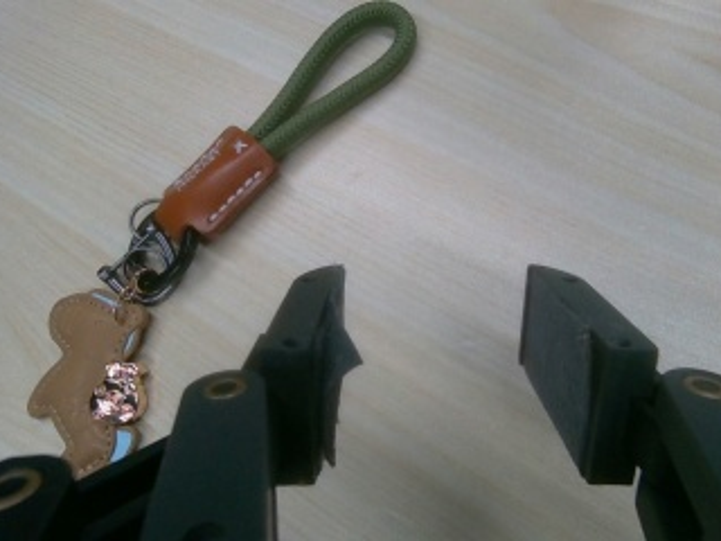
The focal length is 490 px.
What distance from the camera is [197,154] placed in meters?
0.173

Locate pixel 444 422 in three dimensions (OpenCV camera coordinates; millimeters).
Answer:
(23, 41, 131)

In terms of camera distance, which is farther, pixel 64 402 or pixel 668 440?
pixel 64 402

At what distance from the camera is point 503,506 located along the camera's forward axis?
0.401 feet

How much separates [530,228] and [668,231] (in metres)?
0.037

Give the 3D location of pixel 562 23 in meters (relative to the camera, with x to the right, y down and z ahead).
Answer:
(0.065, -0.080, 0.154)

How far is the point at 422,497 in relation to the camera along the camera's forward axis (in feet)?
0.418

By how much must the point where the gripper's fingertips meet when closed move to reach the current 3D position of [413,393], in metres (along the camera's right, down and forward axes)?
(-0.001, 0.027, 0.023)

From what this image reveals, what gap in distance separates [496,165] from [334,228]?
53mm

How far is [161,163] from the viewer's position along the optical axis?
175 millimetres

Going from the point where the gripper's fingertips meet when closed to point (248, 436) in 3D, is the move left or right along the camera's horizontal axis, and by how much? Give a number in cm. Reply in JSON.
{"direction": "left", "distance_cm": 2.9}

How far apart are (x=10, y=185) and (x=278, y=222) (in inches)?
4.29

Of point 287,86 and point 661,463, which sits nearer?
point 661,463

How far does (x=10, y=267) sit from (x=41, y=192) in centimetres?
2.9

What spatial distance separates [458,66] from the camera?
158 millimetres

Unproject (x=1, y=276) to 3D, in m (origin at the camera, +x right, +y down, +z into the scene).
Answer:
(-0.126, 0.002, 0.178)

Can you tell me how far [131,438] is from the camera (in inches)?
5.81

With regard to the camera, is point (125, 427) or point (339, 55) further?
point (339, 55)

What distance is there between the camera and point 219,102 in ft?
0.579

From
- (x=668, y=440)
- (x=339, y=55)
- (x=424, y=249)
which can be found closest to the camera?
(x=668, y=440)

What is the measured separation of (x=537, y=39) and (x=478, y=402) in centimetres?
11.5

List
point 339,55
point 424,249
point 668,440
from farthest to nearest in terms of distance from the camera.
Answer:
point 339,55 → point 424,249 → point 668,440

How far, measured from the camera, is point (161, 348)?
0.512 feet

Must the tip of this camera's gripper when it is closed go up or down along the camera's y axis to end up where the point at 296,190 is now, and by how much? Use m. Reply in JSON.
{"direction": "up", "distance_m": 0.032}

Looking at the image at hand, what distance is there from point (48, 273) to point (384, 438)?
0.128 metres

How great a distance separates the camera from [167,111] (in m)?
0.181

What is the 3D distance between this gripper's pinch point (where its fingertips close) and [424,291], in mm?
30
